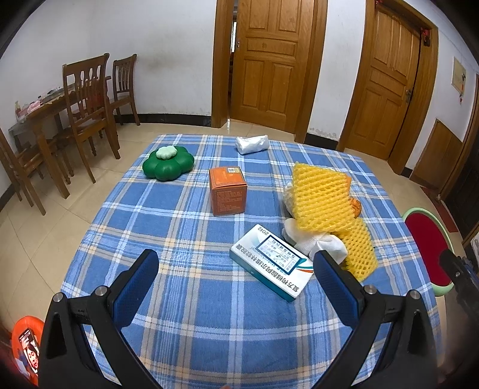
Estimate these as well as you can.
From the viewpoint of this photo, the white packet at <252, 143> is 37 centimeters away.
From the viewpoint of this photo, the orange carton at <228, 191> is 23 centimeters away.
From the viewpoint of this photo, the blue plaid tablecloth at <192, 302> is 16 centimeters away.
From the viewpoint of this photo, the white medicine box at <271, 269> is 18 centimeters away.
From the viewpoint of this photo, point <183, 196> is 28 centimeters away.
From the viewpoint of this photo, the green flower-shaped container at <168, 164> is 29 centimeters away.
